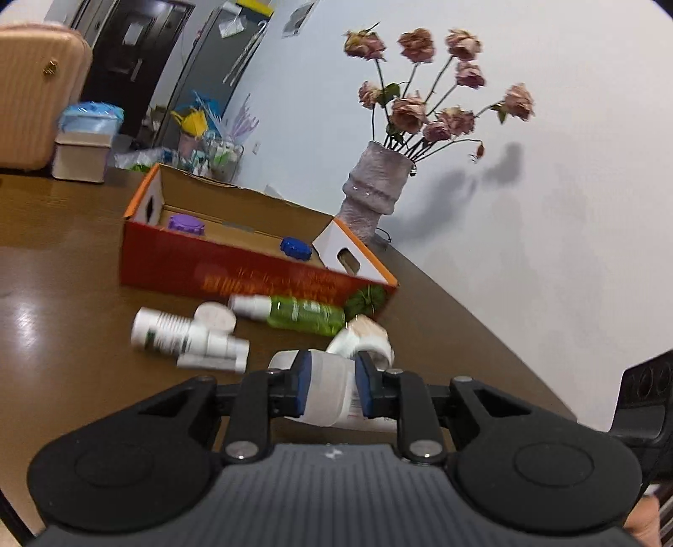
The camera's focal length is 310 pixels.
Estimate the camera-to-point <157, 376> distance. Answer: 203 mm.
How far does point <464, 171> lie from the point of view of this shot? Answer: 771 mm.
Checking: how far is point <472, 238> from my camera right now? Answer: 745 mm.
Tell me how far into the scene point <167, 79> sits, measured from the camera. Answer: 3282 mm.
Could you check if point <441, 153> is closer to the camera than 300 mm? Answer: No.
